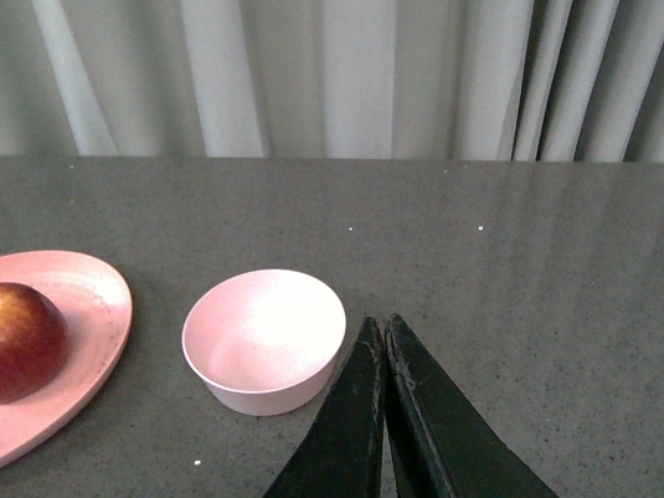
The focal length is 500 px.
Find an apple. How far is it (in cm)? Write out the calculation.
Pixel: (3, 342)
Endpoints: (6, 283), (6, 402)
Apparent size = 402 - 283 = 119 px
Real size ≈ 8.5 cm
Distance from the camera = focal length · real size / apparent size = 500 · 8.5 / 119 = 35.7 cm
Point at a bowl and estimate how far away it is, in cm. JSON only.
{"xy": [264, 339], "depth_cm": 41.3}
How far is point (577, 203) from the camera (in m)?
0.60
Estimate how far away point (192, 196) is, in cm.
62.5
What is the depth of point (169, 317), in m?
0.44
